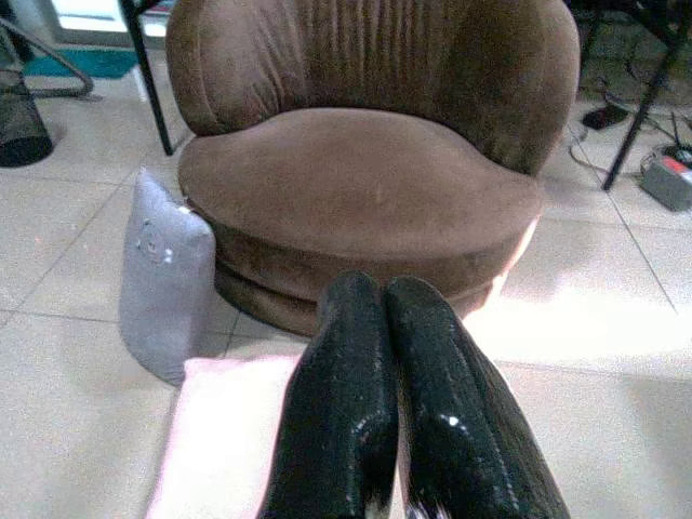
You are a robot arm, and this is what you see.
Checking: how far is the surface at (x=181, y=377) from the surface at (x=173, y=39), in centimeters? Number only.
66.3

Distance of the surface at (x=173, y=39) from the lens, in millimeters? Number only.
853

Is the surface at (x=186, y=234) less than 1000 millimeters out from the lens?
Yes

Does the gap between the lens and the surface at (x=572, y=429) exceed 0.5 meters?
Yes

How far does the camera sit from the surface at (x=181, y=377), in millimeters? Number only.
876

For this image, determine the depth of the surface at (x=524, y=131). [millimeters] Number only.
821

